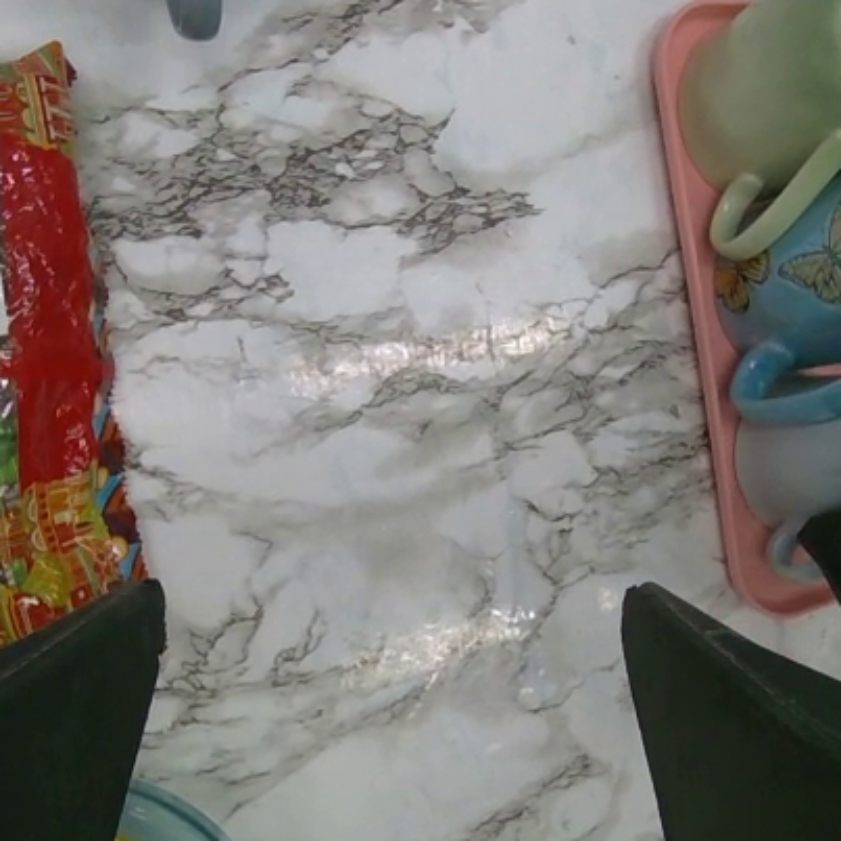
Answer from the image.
Which side of the frame should the arm head for if it wants to avoid the handle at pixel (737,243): right or left? left
Cutting the print down the middle and keeping only the left piece, would you still have most of the green mug? no
With col = 1 - int(2 * x / width), which index would the handle get, column 1 or column 0? column 0
